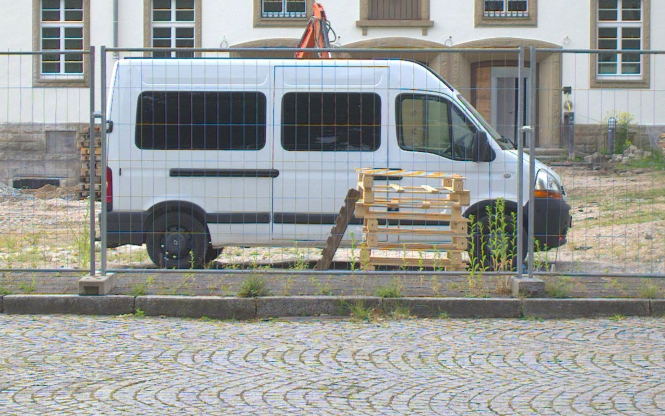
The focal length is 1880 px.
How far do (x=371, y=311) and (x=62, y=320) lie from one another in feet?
8.01

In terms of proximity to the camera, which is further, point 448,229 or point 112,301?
point 448,229

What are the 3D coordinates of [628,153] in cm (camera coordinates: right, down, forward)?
(741, -136, 4718)

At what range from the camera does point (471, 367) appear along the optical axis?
11463mm

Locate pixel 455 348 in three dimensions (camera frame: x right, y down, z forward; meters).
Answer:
(0.82, 0.93, 12.55)

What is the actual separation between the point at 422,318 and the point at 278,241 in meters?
6.17

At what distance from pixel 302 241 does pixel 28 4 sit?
30.2 metres

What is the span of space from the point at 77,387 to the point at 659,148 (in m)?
39.8

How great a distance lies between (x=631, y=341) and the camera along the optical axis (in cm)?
1342

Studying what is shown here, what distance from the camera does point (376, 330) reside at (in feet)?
45.6

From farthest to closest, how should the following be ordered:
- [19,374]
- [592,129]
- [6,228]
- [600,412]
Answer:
[592,129] > [6,228] > [19,374] > [600,412]

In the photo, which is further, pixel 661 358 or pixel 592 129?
pixel 592 129

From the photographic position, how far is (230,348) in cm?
1224

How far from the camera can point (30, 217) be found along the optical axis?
32943 mm

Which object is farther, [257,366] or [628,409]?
[257,366]

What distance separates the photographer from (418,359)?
11.7 m

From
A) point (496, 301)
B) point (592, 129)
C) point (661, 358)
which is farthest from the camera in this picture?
point (592, 129)

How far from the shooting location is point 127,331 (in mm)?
13540

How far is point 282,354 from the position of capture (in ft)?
38.4

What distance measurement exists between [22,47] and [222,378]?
132 ft

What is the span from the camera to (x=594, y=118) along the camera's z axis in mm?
48999

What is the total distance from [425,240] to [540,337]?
292 inches

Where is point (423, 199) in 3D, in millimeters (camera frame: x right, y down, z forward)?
(1004, -96, 20808)
